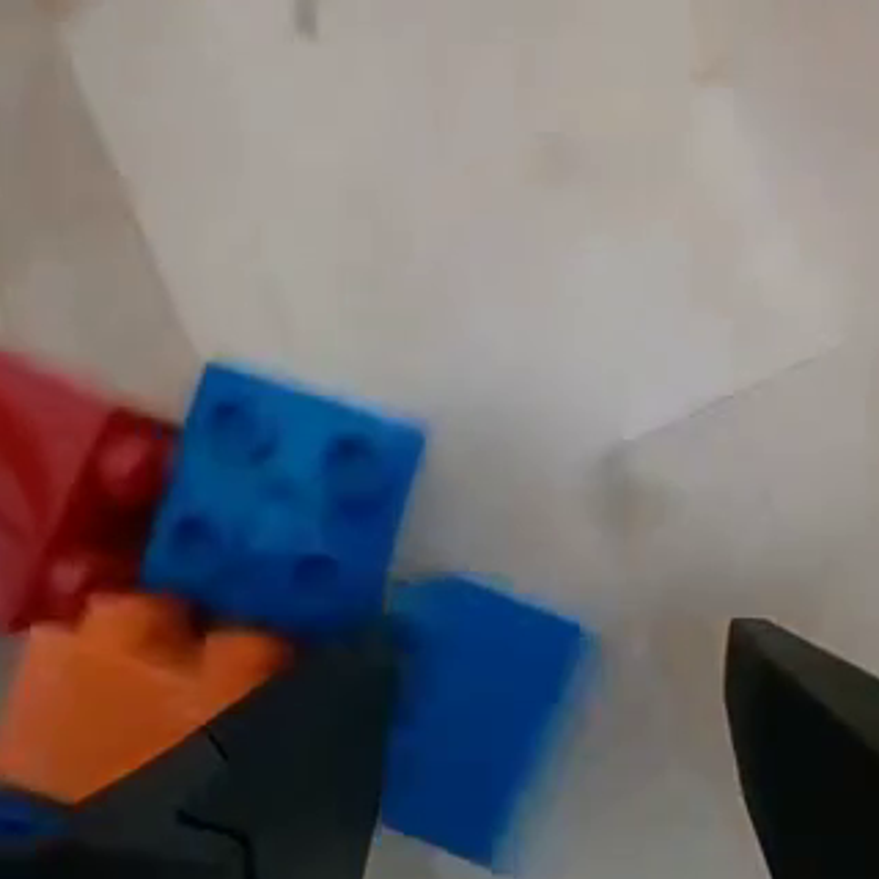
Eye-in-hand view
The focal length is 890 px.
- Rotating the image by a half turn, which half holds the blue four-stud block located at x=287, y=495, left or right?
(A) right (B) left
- (A) right
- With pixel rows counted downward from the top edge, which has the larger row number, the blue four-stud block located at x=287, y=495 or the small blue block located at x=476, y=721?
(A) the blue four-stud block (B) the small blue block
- (B) the small blue block
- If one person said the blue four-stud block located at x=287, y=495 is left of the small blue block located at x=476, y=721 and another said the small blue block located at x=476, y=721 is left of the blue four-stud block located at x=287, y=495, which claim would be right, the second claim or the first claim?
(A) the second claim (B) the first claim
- (B) the first claim
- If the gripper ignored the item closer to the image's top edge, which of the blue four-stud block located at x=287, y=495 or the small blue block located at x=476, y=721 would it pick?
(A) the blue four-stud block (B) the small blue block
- (B) the small blue block
